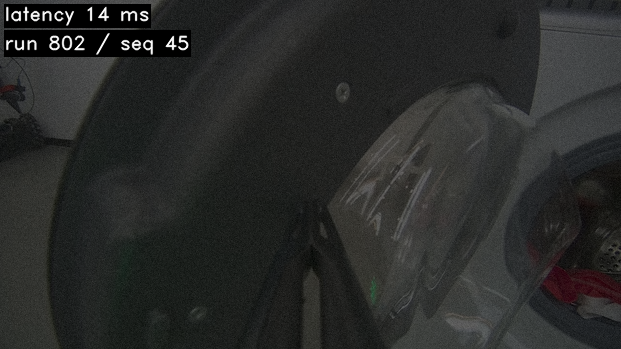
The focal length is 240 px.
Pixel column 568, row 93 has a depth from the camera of 12.1 in.
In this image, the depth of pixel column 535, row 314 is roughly 15.6 in.
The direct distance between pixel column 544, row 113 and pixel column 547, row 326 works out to 14.3 in.
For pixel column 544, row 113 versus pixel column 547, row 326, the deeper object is pixel column 547, row 326.
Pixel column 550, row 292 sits 15.7 in from the camera.
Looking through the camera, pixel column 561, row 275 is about 16.2 in away.
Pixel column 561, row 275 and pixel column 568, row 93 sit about 13.0 in from each other.
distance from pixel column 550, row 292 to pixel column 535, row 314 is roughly 1.9 in
